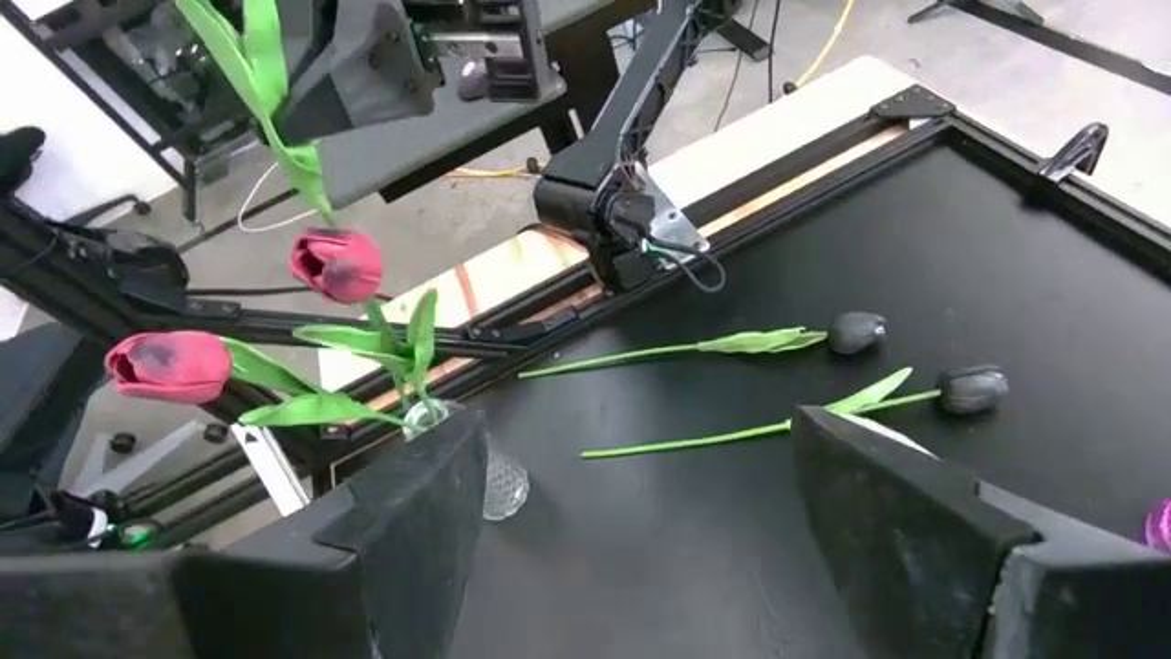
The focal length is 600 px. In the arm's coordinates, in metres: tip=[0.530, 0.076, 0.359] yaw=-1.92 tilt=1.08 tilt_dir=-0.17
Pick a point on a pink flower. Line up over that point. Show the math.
Pink flower: at (337, 262)
Spot straight below the gripper: below the picture
Gap right in the picture ≈ -0.146 m
Gap up in the picture ≈ 0.133 m
Picture right, in the arm's axes = (cos(yaw), sin(yaw)) = (cos(-1.92), sin(-1.92)) = (-0.342, -0.940)
Picture up, in the arm's axes = (-sin(yaw), cos(yaw)) = (0.940, -0.342)
Move = gap right * picture right + gap up * picture up = -0.146 * (-0.342, -0.940) + 0.133 * (0.940, -0.342) = (0.175, 0.092) m
Target = tip + move = (0.530, 0.076) + (0.175, 0.092) = (0.705, 0.168) m
Distance to move = sqrt(0.175^2 + 0.092^2) = 0.198 m
Lined up before the move (within 0.02 m)? 0.198 >= 0.02, so no
